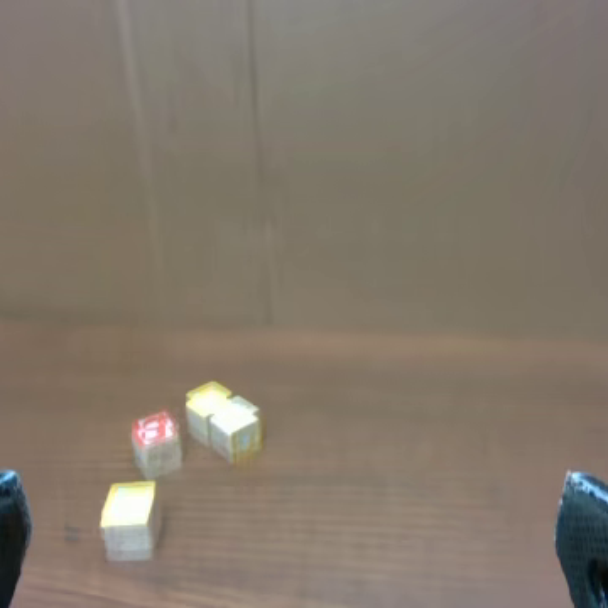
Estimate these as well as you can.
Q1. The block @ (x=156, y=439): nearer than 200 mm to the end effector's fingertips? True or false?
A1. False

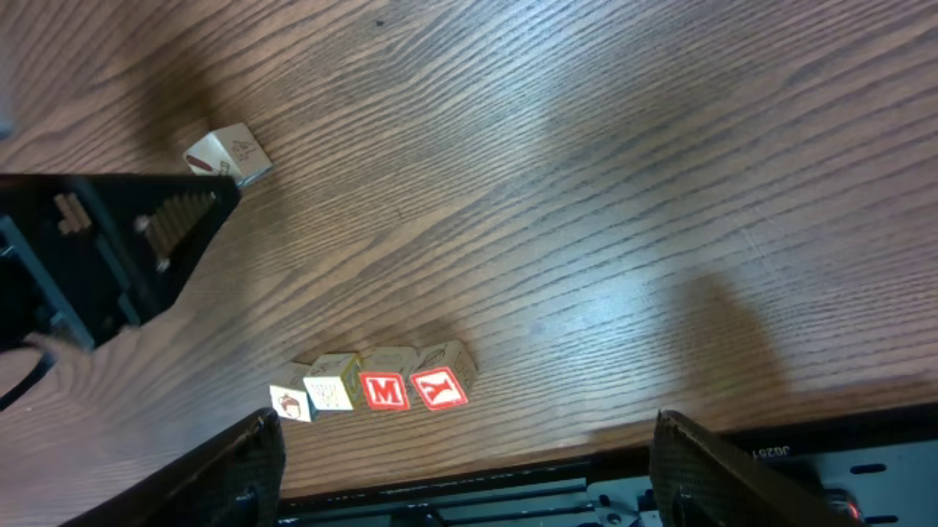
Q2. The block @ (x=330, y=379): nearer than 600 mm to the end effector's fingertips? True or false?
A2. True

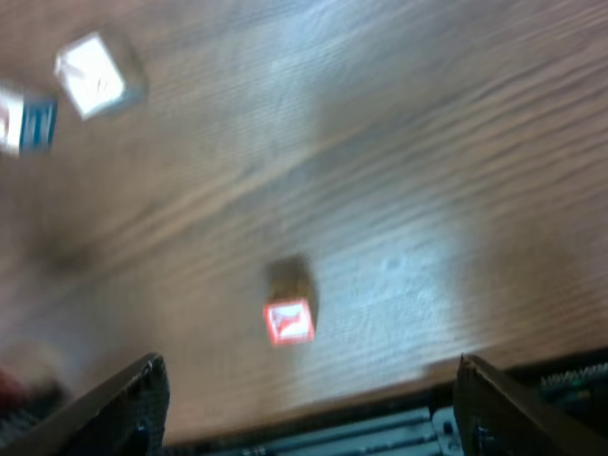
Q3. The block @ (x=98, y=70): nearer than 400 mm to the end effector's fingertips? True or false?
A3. True

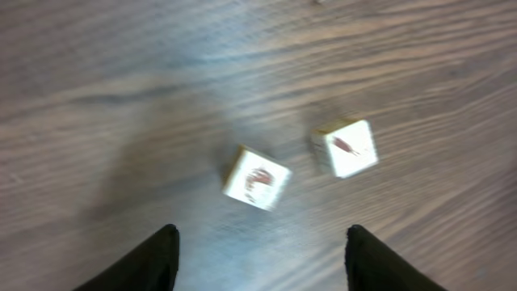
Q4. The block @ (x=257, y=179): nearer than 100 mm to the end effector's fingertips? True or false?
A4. True

